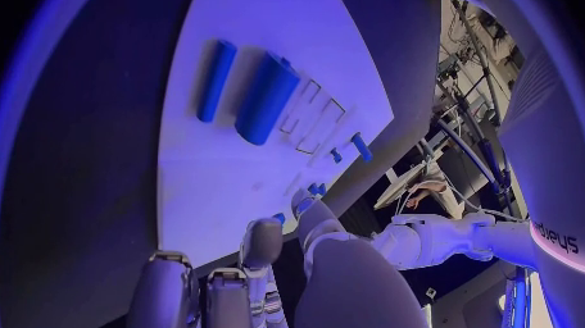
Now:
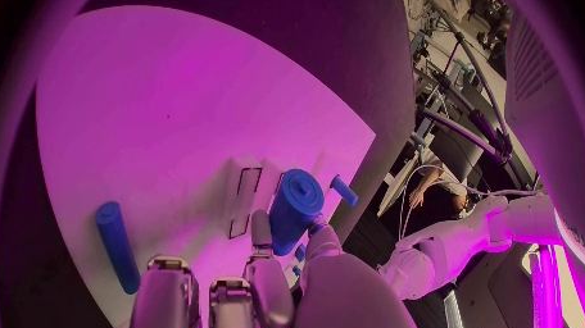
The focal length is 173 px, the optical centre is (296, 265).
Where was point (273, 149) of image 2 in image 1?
[327, 82]
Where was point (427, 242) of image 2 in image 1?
[419, 225]
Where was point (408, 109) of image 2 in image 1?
[425, 111]
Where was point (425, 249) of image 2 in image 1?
[416, 228]
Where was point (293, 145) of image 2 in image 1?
[338, 88]
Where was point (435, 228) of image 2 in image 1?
[427, 216]
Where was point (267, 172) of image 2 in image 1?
[321, 92]
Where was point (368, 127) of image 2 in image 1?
[390, 107]
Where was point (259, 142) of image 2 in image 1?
[321, 72]
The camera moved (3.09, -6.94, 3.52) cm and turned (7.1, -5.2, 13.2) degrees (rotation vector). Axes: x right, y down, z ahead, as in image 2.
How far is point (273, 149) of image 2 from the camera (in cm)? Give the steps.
In image 1: (327, 82)
Lens distortion: too large to triangulate
Depth ≈ 12.7 cm
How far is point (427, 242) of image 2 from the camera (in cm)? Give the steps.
In image 1: (419, 225)
Lens distortion: too large to triangulate
Depth ≈ 31.1 cm
